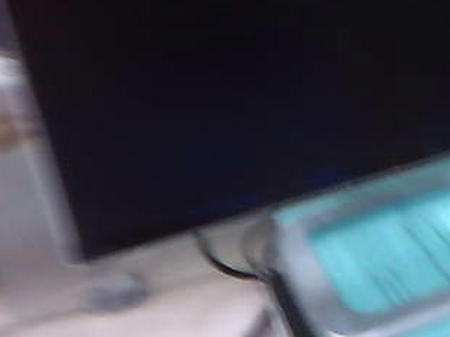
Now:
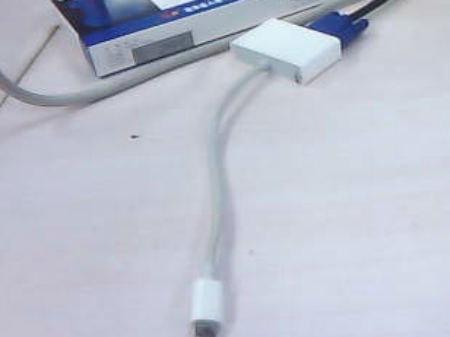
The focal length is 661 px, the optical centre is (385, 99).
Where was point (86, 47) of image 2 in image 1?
out of view
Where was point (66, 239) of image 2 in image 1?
out of view
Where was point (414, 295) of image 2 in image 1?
out of view
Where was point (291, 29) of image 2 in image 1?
out of view
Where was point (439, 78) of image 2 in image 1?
out of view
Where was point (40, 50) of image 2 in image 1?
out of view
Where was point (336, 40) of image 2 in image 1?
out of view
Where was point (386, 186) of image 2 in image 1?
out of view
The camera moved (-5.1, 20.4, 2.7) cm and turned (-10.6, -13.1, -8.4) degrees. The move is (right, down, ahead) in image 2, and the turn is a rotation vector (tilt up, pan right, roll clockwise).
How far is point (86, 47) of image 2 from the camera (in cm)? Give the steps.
Same point in image 1: out of view, so can't triangulate
Estimated depth ≈ 40.9 cm
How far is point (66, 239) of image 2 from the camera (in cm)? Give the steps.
Same point in image 1: out of view, so can't triangulate
Estimated depth ≈ 30.5 cm
